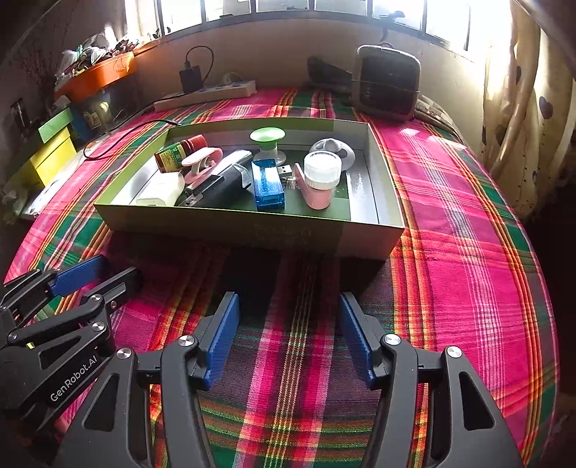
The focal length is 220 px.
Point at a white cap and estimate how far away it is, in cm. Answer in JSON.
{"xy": [323, 166], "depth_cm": 15.0}
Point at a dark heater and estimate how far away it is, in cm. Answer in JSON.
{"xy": [385, 75], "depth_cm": 25.7}
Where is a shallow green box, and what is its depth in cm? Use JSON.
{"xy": [370, 229], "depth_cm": 11.9}
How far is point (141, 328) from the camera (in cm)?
11.4
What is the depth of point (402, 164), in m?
0.220
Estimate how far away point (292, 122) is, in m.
0.212
